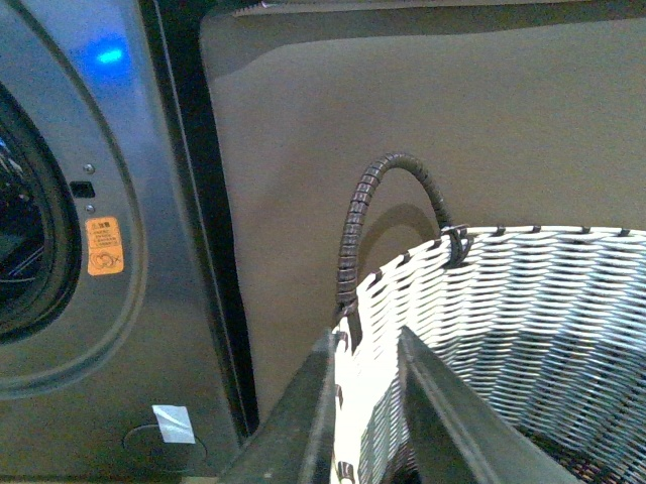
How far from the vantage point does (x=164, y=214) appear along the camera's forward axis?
1.143 feet

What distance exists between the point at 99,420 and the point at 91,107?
1.259ft

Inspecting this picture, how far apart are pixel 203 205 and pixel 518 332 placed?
331 mm

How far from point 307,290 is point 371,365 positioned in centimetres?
13.2

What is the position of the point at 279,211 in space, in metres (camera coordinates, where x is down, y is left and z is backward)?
(-0.032, 0.040, -0.367)

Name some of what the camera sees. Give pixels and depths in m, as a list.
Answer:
- woven basket (526, 304): 0.385 m

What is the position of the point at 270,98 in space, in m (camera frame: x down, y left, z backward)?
(-0.118, 0.042, -0.318)

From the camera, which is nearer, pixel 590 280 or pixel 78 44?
pixel 78 44

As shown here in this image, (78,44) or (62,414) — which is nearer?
(78,44)

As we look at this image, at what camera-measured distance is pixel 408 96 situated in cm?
31.2

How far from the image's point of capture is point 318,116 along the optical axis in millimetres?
322

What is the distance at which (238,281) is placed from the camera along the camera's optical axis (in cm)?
41.3

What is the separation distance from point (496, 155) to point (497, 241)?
7.3 cm

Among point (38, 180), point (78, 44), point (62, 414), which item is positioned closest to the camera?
point (78, 44)

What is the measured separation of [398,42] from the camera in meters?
0.294

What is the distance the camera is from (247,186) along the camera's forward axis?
357mm

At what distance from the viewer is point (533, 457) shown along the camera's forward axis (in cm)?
6.0

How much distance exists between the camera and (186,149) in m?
0.332
